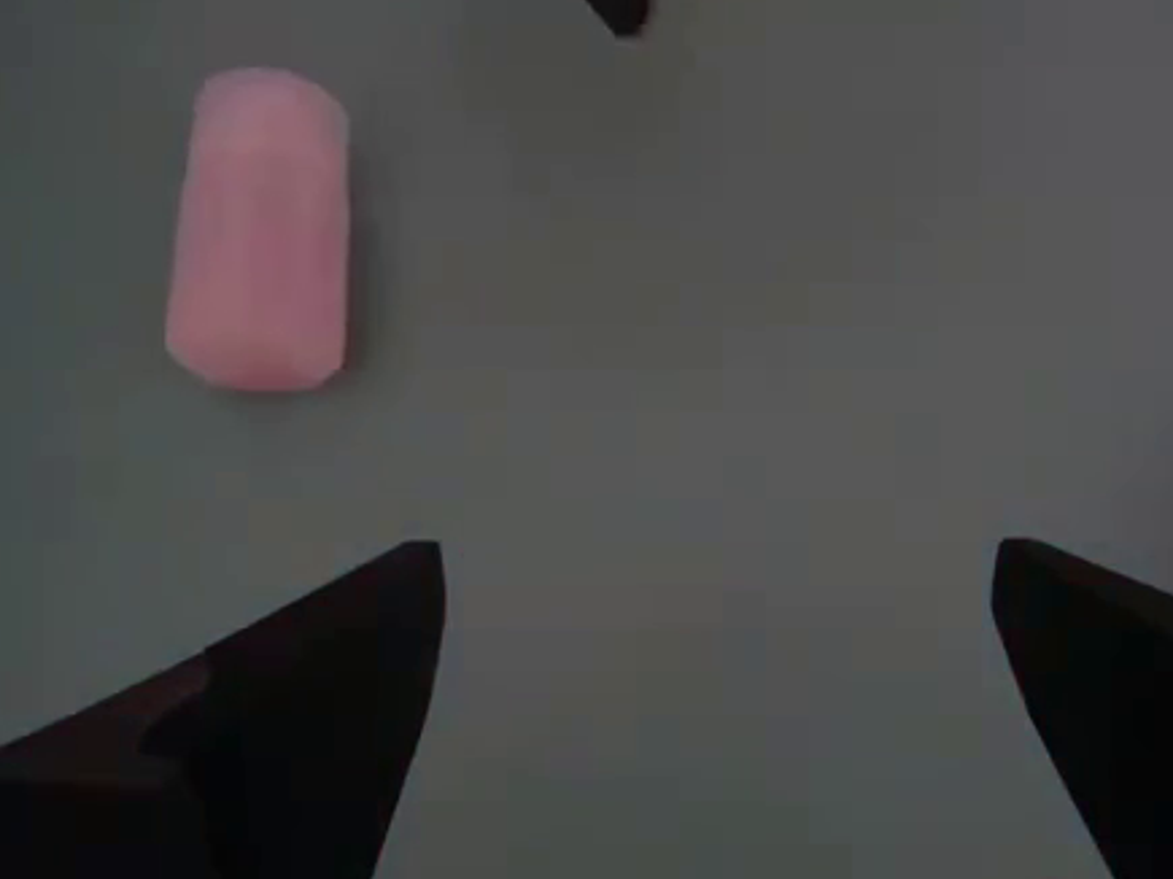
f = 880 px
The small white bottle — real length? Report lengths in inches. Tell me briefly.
Around 2.6 in long.

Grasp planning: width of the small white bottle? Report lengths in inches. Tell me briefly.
Around 1.3 in, I'd say.

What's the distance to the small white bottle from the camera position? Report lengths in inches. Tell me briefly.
Depth: 6.6 in.

